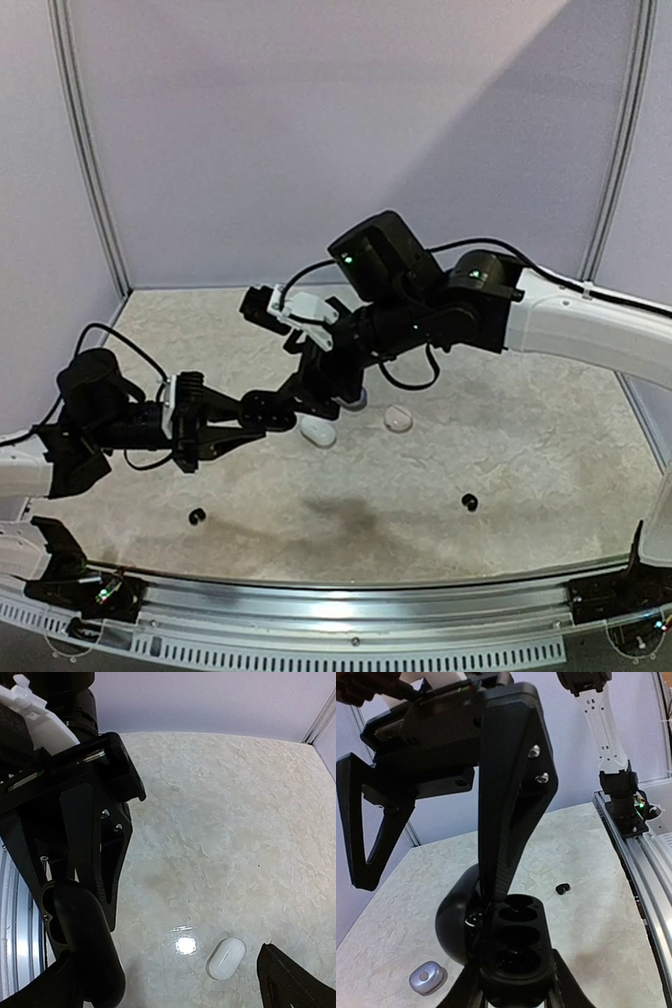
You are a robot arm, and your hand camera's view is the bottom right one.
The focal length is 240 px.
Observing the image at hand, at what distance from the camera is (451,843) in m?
0.808

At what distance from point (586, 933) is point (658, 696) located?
71.5 centimetres

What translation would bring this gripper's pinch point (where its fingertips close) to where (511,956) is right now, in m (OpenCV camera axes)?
(-0.002, -0.014, -0.023)

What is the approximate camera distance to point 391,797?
0.475 feet

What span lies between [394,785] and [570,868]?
1.323ft

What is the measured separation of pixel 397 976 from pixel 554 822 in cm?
55.8

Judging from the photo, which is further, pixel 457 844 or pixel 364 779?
pixel 457 844

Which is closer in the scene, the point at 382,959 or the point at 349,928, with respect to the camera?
the point at 382,959

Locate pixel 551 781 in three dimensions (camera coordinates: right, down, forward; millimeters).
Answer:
(24, -30, 117)

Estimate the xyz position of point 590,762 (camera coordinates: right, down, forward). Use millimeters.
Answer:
(279, -254, 711)

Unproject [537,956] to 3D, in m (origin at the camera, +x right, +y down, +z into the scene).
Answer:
(0.010, 0.037, 0.069)

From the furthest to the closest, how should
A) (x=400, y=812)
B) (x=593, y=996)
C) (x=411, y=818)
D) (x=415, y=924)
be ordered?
(x=411, y=818) > (x=415, y=924) > (x=593, y=996) > (x=400, y=812)

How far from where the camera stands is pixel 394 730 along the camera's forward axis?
120mm

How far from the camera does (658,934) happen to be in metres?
0.271

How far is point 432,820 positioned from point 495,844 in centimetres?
87.9

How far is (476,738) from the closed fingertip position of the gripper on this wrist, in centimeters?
11.2

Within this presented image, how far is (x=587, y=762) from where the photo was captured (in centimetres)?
71.4

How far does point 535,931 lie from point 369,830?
2.707ft

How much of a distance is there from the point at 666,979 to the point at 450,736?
0.336 meters

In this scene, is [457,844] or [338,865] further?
[457,844]

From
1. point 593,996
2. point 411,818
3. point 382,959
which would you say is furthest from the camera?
point 411,818

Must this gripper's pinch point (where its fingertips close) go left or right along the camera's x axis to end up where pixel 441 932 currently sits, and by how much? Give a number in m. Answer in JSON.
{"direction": "left", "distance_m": 0.029}

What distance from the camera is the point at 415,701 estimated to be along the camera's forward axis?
10.3 cm

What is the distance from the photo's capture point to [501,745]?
0.081m

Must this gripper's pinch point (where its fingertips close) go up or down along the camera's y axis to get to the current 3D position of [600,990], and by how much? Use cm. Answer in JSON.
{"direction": "down", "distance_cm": 14.0}

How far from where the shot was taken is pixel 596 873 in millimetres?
434

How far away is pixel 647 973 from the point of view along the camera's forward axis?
0.232 metres
